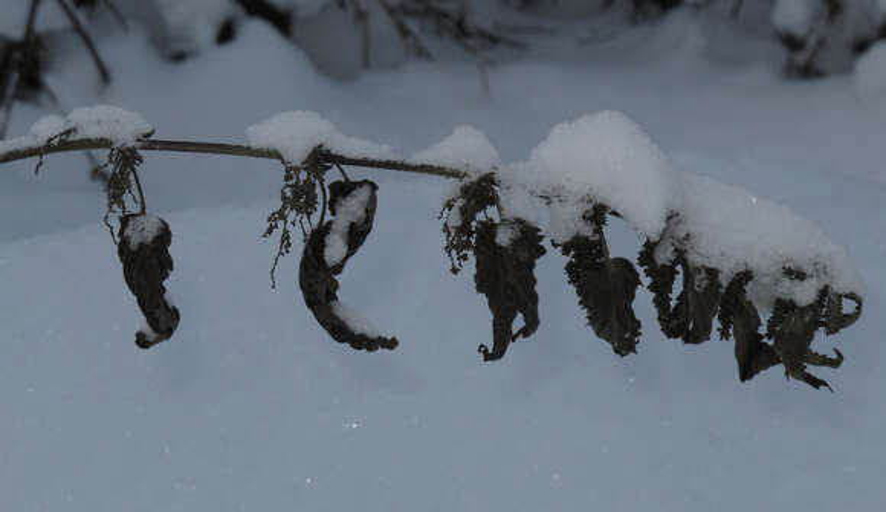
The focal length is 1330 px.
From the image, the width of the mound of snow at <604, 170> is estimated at five centimetres.
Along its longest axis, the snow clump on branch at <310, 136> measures five centimetres.
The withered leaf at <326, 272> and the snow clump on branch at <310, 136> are five centimetres apart.
